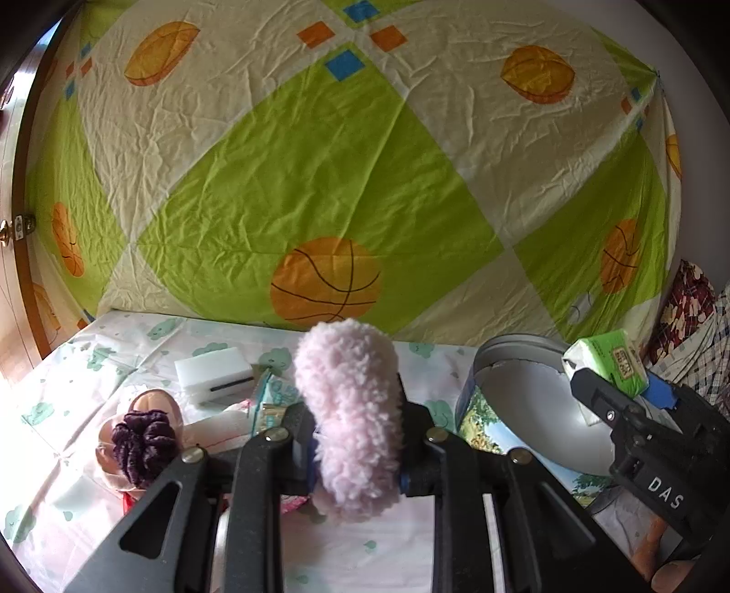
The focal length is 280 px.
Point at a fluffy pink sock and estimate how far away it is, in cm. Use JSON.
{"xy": [346, 363], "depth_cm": 9.3}
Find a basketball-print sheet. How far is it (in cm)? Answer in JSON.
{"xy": [442, 171], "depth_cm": 29.4}
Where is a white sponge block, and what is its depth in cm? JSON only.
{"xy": [219, 373], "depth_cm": 27.1}
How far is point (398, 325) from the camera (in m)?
0.420
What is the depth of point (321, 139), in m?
0.276
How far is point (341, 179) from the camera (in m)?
0.298
